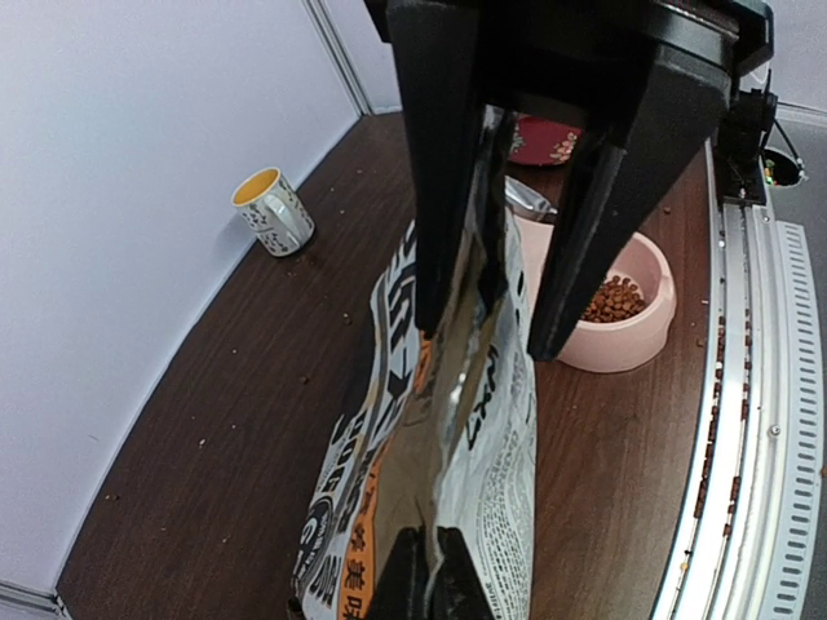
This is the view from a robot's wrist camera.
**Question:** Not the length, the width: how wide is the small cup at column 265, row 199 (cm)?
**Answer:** 8.2 cm

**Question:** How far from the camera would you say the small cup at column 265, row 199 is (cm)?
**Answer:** 57.0 cm

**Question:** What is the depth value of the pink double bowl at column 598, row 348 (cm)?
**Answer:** 37.0 cm

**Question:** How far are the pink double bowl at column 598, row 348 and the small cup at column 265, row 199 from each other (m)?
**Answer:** 0.474 m

